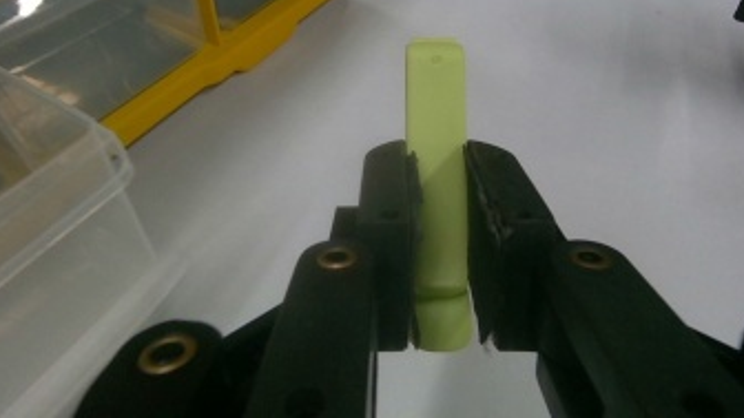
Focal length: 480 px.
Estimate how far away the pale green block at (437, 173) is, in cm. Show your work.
True size ≈ 5.8 cm
Edge pixels: (434, 40), (441, 350)
Size in the image = √((441 − 434)² + (350 − 40)²) = 310 px
Depth = focal length × true size / size in the image = 480 × 5.8 / 310 = 9.0 cm
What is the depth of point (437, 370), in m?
0.203
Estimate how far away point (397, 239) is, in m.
0.072
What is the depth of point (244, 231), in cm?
23.6
